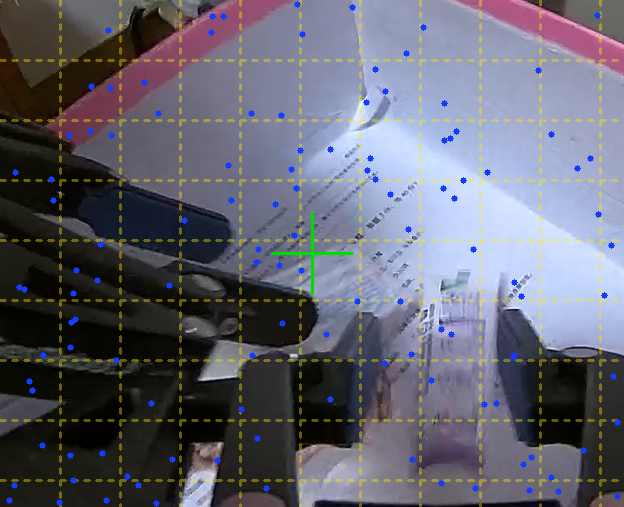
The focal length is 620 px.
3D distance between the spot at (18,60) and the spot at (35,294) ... 147.1 cm
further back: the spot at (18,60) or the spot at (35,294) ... The spot at (18,60)
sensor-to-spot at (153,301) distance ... 13.5 cm
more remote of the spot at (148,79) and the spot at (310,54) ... The spot at (310,54)
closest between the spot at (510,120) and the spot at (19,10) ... The spot at (510,120)
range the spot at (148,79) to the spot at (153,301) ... 12.6 cm
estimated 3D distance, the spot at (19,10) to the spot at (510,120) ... 137.8 cm
